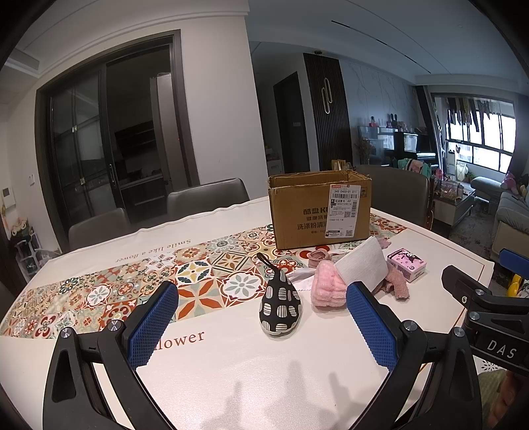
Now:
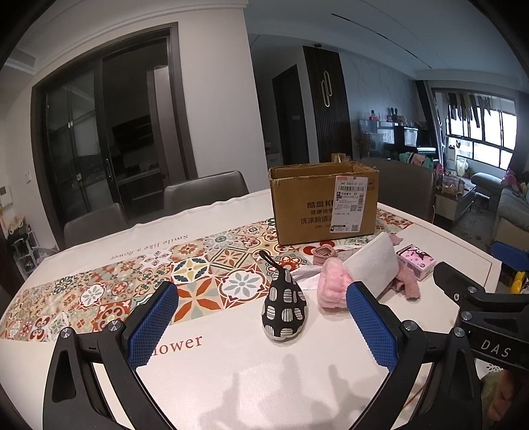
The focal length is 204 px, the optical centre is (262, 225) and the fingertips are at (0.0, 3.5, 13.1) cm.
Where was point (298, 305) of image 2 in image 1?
[292, 303]
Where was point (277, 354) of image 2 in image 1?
[274, 348]
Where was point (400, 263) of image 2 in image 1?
[389, 265]
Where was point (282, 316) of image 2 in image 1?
[277, 312]
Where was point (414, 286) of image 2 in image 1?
[403, 287]
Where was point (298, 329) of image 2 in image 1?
[292, 325]
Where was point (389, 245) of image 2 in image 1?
[378, 249]
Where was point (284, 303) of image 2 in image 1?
[279, 300]
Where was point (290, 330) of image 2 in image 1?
[284, 325]
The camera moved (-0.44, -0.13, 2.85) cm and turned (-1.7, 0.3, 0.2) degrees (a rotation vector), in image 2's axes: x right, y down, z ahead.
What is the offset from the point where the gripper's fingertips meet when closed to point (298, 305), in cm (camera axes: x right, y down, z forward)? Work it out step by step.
Same point in image 1: (292, 303)
Lens distortion: small
With the camera's turn undone = (292, 303) rotated by (1.7, -0.3, -0.2) degrees = (291, 296)
Shift in y = 296 - 305 = -9 px, too small to triangulate
Depth ≈ 25.3 cm
Right of the camera ≈ 4.8 cm
Down from the camera ≈ 10.7 cm
From the fingertips = (right, down, depth) - fingertips = (4.8, 10.7, 25.3) - (0.0, 3.5, 13.1) = (4.8, 7.2, 12.2) cm
Between the fingers? no
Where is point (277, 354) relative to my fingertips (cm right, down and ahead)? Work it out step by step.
Same point in image 1: (274, 348)
Lens distortion: too large to triangulate
Depth ≈ 21.4 cm
Right of the camera ≈ 1.9 cm
Down from the camera ≈ 15.9 cm
From the fingertips = (right, down, depth) - fingertips = (1.9, 15.9, 21.4) - (0.0, 3.5, 13.1) = (1.9, 12.4, 8.3) cm
Between the fingers? no
